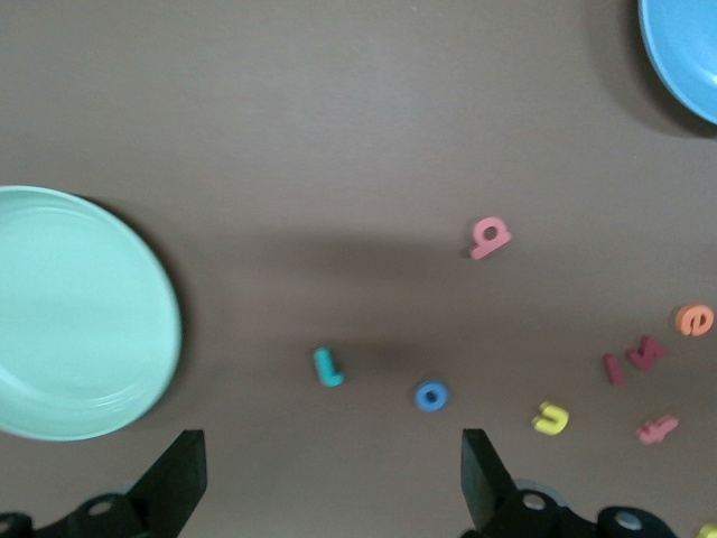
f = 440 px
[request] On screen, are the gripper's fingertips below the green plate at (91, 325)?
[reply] Yes
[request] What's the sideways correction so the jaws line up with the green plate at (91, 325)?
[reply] Left by 8.1 inches
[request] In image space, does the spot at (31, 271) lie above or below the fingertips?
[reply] Above
